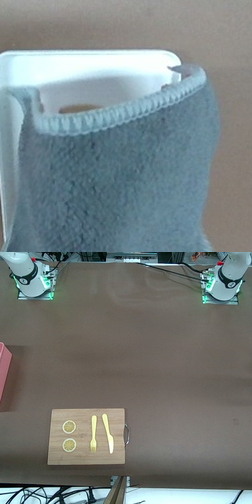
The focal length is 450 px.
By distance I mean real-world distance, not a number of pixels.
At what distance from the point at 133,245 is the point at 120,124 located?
4.2 centimetres

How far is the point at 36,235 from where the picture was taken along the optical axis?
143 millimetres

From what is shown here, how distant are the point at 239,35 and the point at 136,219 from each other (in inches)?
6.35

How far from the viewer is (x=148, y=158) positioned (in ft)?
0.46

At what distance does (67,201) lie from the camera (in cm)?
13.4

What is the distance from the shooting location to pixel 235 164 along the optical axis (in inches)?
11.56

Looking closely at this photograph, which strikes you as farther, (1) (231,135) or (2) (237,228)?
(2) (237,228)

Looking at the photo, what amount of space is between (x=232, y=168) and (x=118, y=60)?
0.11 meters

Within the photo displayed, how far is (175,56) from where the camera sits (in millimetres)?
259

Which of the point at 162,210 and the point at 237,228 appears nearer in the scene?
the point at 162,210

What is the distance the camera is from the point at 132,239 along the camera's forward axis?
14.5 centimetres

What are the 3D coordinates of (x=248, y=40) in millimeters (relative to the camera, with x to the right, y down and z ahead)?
(71, -50, 270)

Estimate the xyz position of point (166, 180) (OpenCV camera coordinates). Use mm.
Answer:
(13, 18, 148)

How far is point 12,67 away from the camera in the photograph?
24.0 centimetres

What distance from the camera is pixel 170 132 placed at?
0.474 feet

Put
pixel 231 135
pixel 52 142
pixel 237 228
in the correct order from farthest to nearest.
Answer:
pixel 237 228 → pixel 231 135 → pixel 52 142

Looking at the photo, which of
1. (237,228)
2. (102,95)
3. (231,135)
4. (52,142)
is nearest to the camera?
(52,142)

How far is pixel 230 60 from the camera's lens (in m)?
0.27

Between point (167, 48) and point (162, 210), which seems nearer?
point (162, 210)

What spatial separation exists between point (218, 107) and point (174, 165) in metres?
0.14

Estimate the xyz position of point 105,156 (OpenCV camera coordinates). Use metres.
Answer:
(-0.006, 0.009, 0.133)

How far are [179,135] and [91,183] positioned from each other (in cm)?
3.4

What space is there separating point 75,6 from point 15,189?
10.8cm
